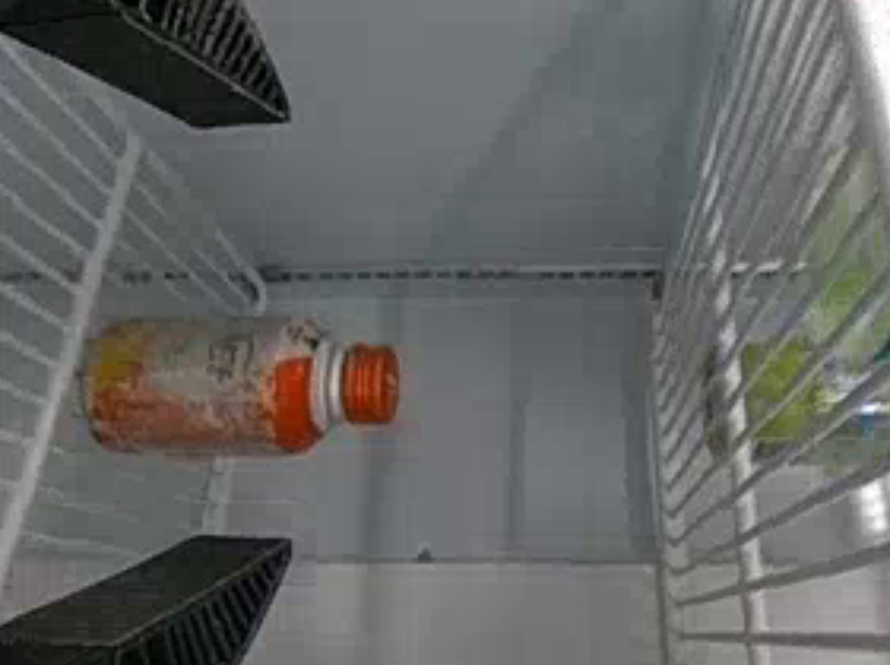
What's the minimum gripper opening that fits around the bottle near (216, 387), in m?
I'd put it at 0.060 m.
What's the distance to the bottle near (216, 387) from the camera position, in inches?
Around 11.3 in.
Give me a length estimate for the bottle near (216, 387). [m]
It's about 0.132 m long.
